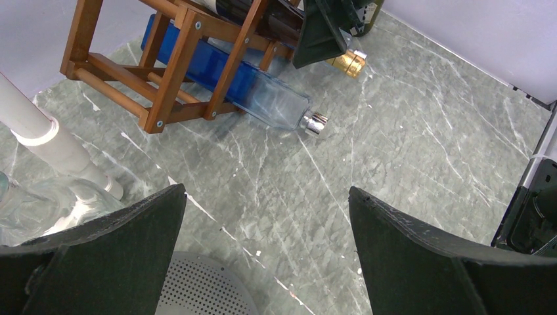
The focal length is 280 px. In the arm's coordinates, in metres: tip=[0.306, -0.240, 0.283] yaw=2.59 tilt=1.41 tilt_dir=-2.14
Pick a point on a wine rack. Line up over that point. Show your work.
Wine rack: at (87, 67)
Where the gripper would land: (256, 269)
Error right in the picture ≈ -0.199 m
Error up in the picture ≈ 0.183 m
Picture right, in the arm's axes = (cos(yaw), sin(yaw)) = (cos(2.59), sin(2.59)) = (-0.852, 0.524)
Picture up, in the arm's axes = (-sin(yaw), cos(yaw)) = (-0.524, -0.852)
Move = error right × picture right + error up × picture up = -0.199 × (-0.852, 0.524) + 0.183 × (-0.524, -0.852) = (0.074, -0.260) m
Goal = tip + move = (0.306, -0.240) + (0.074, -0.260) = (0.380, -0.500) m
Length of the move = √(0.074² + (-0.260)²) = 0.270 m
Lined up before moving (within 0.02 m)? 0.270 ≥ 0.02, so no
